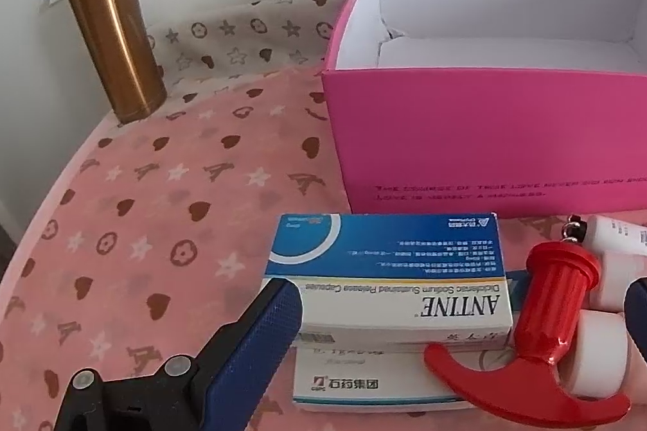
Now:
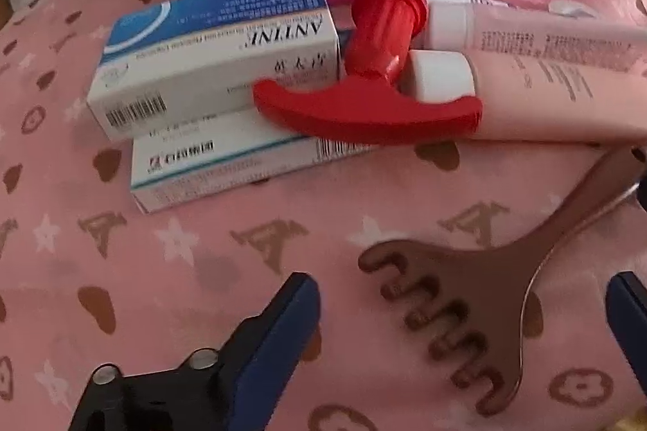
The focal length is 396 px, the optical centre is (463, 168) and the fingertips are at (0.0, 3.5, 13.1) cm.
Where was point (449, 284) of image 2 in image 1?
out of view
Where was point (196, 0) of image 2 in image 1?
[369, 224]
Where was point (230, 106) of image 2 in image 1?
[398, 349]
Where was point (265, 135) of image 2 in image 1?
[428, 385]
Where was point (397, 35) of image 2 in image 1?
[567, 315]
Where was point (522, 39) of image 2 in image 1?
out of view
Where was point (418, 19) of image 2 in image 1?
[590, 285]
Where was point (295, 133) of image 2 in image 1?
[457, 393]
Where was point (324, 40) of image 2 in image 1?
[499, 323]
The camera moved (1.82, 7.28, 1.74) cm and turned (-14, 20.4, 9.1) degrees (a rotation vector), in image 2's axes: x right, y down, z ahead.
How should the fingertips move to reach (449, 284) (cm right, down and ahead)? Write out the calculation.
In image 1: out of view, so can't triangulate
Depth ≈ 12.7 cm
Right of the camera ≈ -0.5 cm
Down from the camera ≈ 3.9 cm
From the fingertips = (right, down, depth) − fingertips = (-0.5, 3.9, 12.7) − (0.0, 3.5, 13.1) = (-0.5, 0.4, -0.4) cm
If I closed now, would that point be between the fingertips? yes
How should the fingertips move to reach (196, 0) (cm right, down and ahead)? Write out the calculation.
In image 1: (369, 224)
Lens distortion: too large to triangulate
Depth ≈ 13.8 cm
Right of the camera ≈ -12.1 cm
Down from the camera ≈ -7.6 cm
From the fingertips = (right, down, depth) − fingertips = (-12.1, -7.6, 13.8) − (0.0, 3.5, 13.1) = (-12.1, -11.1, 0.7) cm
If I closed now, would that point be between the fingertips? no
